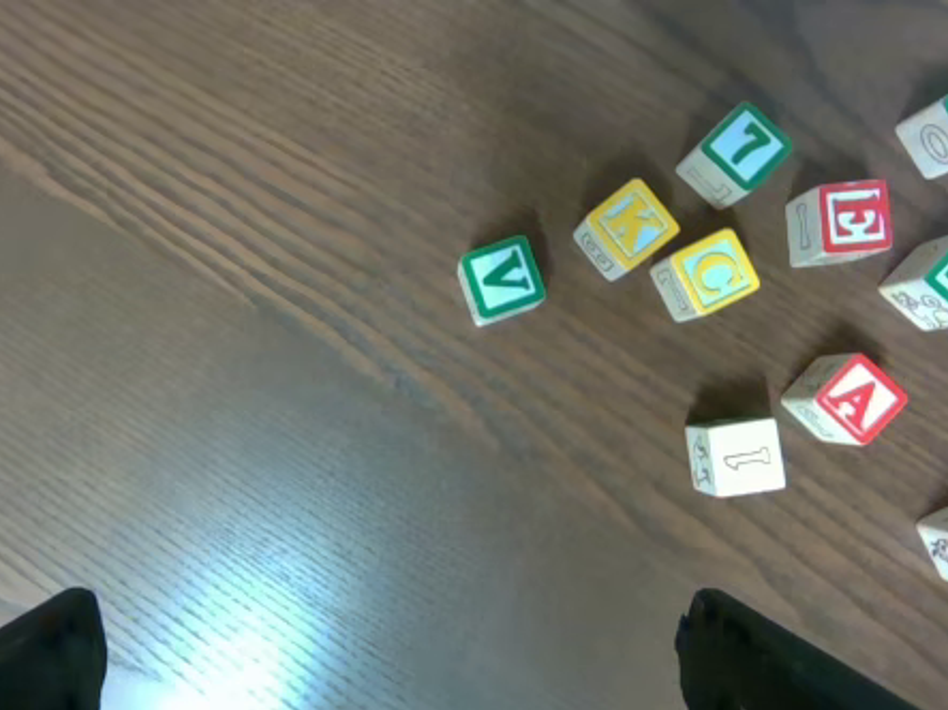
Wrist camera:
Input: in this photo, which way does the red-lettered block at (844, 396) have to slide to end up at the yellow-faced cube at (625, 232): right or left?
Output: Left.
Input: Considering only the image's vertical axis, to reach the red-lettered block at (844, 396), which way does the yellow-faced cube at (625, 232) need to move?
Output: Down.
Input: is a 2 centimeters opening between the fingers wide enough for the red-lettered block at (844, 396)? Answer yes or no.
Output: No.
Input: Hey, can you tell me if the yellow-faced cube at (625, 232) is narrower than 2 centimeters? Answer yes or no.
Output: No.
